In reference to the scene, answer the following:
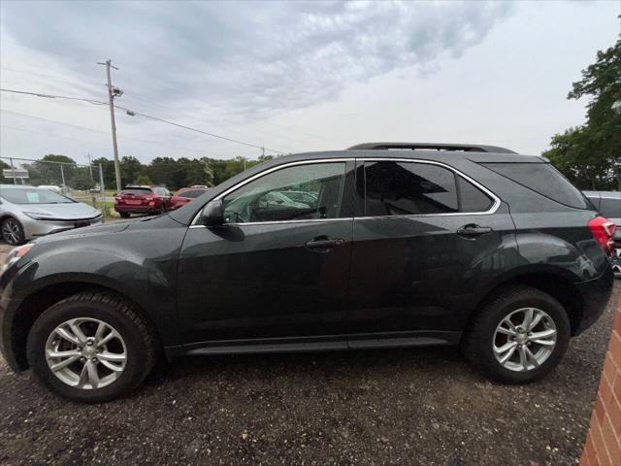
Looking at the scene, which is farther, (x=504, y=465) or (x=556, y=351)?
(x=556, y=351)

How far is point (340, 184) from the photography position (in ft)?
7.33

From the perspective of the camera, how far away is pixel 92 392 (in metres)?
2.12

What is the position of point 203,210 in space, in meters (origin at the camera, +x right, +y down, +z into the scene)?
(-0.75, -0.16, 2.14)

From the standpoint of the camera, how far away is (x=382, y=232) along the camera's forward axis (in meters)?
2.13

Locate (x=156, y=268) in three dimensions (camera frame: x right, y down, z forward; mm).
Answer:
(-1024, 236, 2047)

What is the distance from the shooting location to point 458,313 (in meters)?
2.23

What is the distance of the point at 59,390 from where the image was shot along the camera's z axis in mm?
2121

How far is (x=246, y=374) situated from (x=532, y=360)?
85.7 inches

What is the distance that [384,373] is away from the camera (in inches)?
96.8

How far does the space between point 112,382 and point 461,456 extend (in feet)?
7.47

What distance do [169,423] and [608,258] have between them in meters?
3.32

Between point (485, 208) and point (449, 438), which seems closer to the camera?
point (449, 438)

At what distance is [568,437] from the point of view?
188cm

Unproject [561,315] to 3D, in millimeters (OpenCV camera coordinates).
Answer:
(1850, 605, 2268)

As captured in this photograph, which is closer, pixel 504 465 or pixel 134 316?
pixel 504 465

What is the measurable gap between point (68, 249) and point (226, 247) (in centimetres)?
108

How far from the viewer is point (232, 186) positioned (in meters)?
2.22

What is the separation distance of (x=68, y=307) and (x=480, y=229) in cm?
286

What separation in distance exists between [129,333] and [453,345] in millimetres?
2313

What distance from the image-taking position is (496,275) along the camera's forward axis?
2.16m
